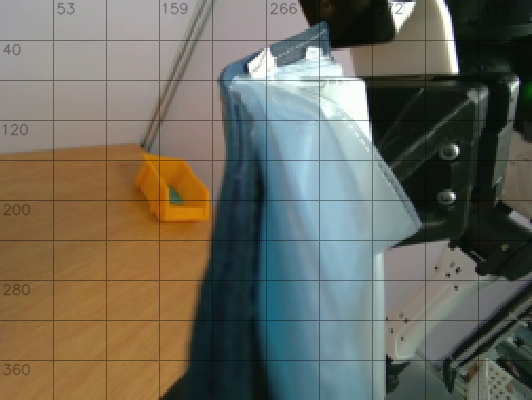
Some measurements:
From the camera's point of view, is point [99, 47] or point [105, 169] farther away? Point [105, 169].
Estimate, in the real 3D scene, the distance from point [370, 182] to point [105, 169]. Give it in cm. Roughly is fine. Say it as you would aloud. Seventy-nine centimetres.
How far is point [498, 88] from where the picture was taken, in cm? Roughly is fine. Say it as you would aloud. Thirteen centimetres.
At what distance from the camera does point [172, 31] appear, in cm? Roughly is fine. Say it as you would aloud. Eighty centimetres.
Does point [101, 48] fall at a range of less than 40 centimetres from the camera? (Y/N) N.
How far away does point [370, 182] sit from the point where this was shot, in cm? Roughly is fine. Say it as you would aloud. Eleven centimetres.
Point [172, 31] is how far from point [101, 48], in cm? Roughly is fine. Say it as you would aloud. Twenty centimetres.
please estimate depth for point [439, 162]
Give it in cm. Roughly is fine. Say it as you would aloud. Thirteen centimetres.
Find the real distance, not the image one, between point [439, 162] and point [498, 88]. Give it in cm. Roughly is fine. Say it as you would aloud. Four centimetres.
